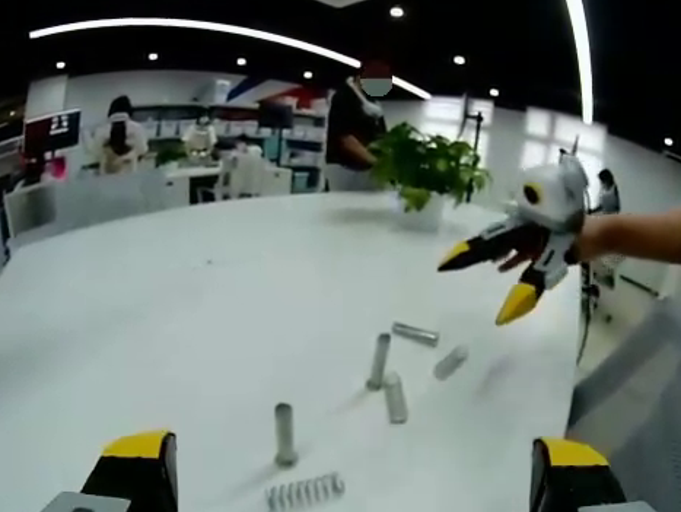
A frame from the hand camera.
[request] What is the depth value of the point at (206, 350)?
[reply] 29.7 centimetres
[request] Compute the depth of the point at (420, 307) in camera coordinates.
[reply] 43.7 centimetres
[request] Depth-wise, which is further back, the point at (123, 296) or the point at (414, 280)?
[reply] The point at (414, 280)
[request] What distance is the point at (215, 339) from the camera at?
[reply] 32.0 centimetres
